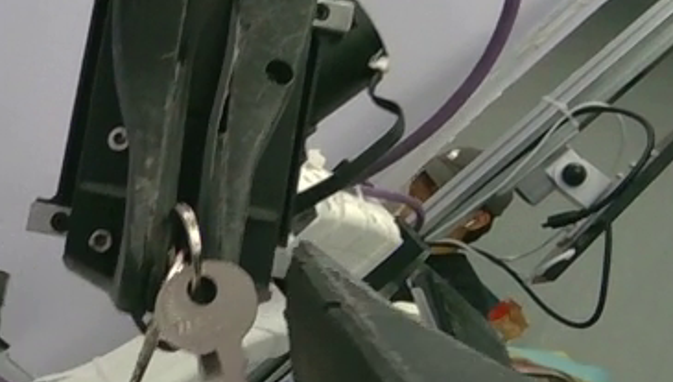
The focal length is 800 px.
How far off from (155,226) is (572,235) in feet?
2.020

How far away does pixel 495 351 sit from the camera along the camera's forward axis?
36.89 inches

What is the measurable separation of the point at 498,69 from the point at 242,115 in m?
0.779

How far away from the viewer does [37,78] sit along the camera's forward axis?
0.723 m

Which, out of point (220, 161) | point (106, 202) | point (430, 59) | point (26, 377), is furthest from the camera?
point (430, 59)

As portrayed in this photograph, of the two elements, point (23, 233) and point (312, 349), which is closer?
point (312, 349)

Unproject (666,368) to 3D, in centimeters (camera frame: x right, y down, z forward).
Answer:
(100.5, 55.1, 278.9)

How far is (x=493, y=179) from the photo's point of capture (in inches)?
33.66

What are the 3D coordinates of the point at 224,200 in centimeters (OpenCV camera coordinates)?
(-2.5, 0.2, 17.7)

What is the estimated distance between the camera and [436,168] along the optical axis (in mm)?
932

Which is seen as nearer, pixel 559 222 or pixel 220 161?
pixel 220 161

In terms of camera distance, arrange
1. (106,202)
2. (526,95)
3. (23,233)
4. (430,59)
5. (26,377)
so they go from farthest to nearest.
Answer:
1. (526,95)
2. (430,59)
3. (26,377)
4. (23,233)
5. (106,202)

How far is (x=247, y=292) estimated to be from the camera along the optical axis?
160mm

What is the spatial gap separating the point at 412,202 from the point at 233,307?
0.697m

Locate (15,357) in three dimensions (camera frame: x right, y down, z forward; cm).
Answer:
(-34.7, 18.3, 82.5)

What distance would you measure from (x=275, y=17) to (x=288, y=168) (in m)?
0.044

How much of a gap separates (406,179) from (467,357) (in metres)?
0.848

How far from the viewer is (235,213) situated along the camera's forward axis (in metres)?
0.176

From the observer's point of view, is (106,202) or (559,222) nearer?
(106,202)

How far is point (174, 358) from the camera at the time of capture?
0.549 m

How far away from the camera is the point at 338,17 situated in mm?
253

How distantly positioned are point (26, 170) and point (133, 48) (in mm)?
603

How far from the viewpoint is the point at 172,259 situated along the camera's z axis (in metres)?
0.160
